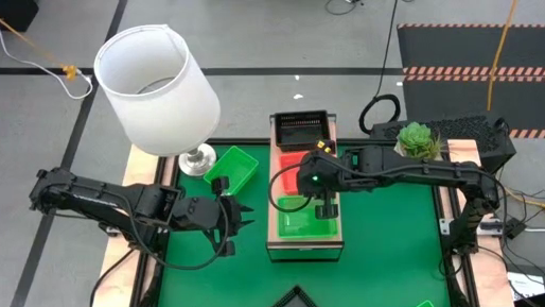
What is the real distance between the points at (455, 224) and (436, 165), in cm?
34.6
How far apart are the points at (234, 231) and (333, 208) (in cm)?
23.2
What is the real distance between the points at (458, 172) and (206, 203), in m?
0.479
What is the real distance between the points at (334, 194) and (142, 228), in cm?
51.3
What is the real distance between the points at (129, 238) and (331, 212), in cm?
53.9
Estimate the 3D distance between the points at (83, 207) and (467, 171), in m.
0.826
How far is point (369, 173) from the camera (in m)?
0.612
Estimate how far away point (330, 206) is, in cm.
77.8
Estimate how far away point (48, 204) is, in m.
0.689
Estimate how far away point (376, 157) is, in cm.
62.2
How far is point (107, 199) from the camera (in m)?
0.653
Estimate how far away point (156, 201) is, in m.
0.654
